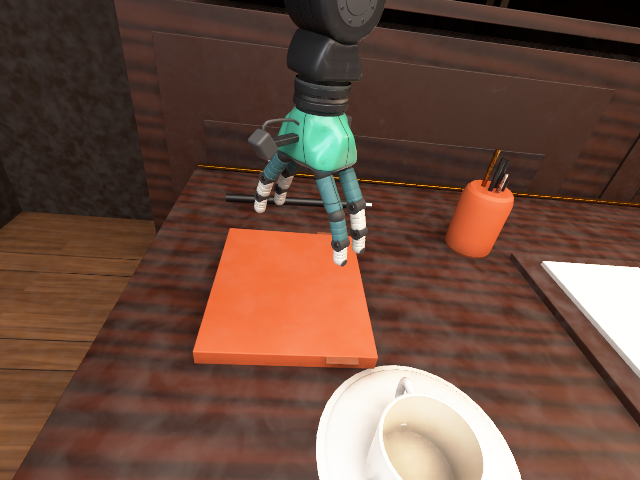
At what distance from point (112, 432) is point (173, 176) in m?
0.79

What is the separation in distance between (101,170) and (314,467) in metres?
2.02

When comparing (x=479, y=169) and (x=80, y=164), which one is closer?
(x=479, y=169)

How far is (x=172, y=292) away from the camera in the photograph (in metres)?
0.62

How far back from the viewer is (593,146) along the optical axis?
108.2 centimetres

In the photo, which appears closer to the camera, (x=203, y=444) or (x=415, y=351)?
(x=203, y=444)

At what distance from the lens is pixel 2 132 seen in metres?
1.77

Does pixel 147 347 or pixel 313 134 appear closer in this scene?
pixel 313 134

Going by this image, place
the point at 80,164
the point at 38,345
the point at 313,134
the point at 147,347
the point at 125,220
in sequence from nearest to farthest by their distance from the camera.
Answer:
the point at 313,134 < the point at 147,347 < the point at 38,345 < the point at 80,164 < the point at 125,220

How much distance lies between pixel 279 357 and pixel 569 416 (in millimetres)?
435

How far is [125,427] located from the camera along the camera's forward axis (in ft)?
1.42

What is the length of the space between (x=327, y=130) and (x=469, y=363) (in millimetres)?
446

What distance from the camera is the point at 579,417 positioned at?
0.52 m

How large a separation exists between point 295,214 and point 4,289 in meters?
1.52

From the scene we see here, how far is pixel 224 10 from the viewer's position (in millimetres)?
839

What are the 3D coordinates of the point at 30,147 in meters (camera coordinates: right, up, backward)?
(-1.505, 0.481, -1.825)

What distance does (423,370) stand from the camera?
55.1cm

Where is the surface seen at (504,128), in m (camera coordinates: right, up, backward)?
(0.539, 0.326, -1.025)

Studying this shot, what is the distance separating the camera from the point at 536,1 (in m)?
1.17

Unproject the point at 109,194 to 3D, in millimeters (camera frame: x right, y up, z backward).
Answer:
(-1199, 259, -2000)

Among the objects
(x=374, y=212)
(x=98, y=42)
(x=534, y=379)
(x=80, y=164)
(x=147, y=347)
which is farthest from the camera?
(x=80, y=164)

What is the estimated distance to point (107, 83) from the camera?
166.6 cm

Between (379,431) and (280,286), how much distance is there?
31.5cm
